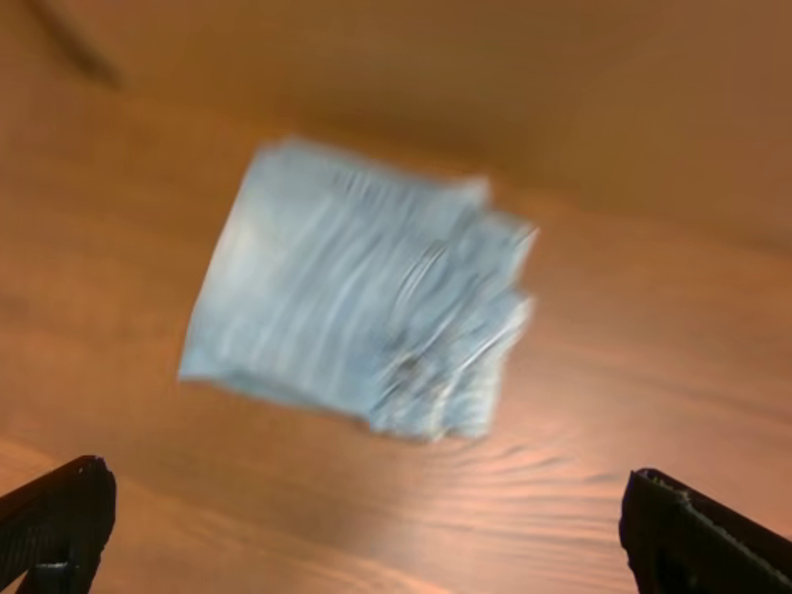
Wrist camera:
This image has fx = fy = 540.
[request] Tell me the sideways distance I'd have to cover to line up with the jeans at column 360, row 320. [inches] Reply in plain English.
[reply] Should be 0.4 inches left.
[request] Robot self-check: advance 28 inches in gripper direction; still short of the jeans at column 360, row 320?
[reply] No
